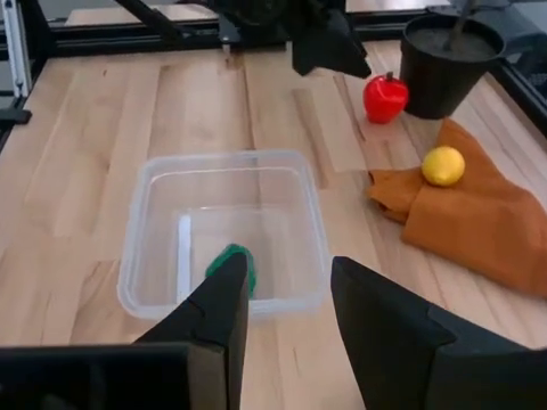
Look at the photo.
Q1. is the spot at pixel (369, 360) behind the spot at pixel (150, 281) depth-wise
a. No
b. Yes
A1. a. No

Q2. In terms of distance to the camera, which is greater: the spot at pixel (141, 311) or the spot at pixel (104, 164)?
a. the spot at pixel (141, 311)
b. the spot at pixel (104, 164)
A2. b. the spot at pixel (104, 164)

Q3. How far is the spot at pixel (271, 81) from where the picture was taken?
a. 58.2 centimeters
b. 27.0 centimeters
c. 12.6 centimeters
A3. a. 58.2 centimeters

